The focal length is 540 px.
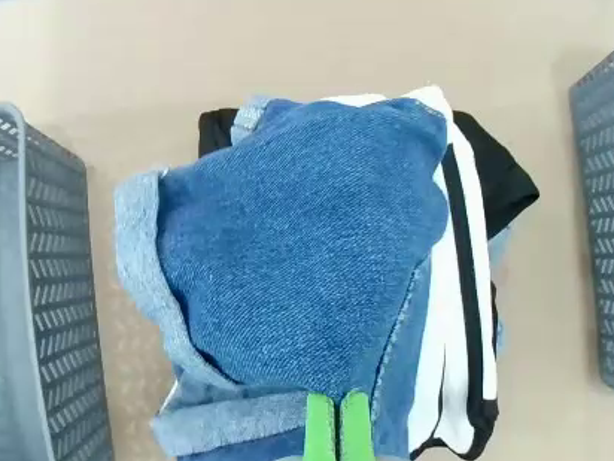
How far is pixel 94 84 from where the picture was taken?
0.43 meters

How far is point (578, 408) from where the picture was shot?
42.2 cm

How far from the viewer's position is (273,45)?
0.43 metres

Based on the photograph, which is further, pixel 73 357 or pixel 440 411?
pixel 73 357

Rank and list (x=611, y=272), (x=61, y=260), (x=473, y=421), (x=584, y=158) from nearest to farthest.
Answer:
(x=473, y=421), (x=61, y=260), (x=611, y=272), (x=584, y=158)

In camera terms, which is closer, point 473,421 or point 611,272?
point 473,421

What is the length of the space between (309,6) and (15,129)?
25.6cm

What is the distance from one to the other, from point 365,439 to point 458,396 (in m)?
0.22

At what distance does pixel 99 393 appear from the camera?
1.324ft

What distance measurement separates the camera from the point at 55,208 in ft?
1.17

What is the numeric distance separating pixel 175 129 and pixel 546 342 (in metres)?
0.36

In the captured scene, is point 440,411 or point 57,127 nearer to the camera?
point 440,411

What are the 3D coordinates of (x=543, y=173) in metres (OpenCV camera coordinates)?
(0.201, -0.050, 0.429)

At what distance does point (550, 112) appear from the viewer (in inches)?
16.95

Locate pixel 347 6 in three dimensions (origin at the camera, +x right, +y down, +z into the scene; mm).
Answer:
(34, -191, 433)

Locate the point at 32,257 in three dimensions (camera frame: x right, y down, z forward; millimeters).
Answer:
(-173, 15, 309)

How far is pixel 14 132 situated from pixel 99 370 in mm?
201

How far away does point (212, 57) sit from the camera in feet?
1.42

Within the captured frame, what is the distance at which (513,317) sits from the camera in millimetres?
425

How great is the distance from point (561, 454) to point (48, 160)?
488mm

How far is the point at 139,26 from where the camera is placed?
1.421ft

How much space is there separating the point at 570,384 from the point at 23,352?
482 millimetres

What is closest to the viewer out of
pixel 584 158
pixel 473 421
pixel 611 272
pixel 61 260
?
pixel 473 421
